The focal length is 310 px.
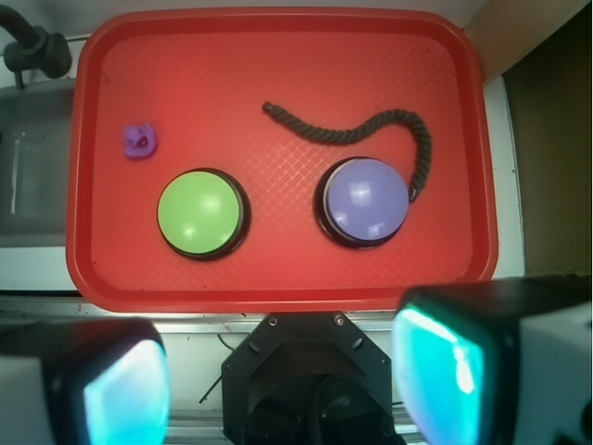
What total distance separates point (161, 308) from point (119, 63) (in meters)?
0.25

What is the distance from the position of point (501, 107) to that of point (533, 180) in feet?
0.28

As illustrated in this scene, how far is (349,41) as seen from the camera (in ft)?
1.01

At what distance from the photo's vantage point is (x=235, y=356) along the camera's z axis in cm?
26.3

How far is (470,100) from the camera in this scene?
0.976ft

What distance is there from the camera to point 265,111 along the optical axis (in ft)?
0.99

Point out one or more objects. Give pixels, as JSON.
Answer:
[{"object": "black mount", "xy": [311, 371]}]

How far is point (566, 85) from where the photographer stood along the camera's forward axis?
0.23m

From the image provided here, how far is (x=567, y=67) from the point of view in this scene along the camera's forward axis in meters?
0.22

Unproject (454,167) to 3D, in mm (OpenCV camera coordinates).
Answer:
(172, -60, 298)

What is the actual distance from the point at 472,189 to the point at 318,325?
0.20 meters

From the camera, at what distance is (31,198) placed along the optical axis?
32.1 cm

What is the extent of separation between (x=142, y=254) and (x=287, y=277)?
0.14m

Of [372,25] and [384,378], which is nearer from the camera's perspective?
[384,378]

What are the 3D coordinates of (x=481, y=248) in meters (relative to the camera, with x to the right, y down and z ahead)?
(0.193, 0.021, 0.287)

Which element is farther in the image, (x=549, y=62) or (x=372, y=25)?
(x=372, y=25)

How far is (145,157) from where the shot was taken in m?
0.30
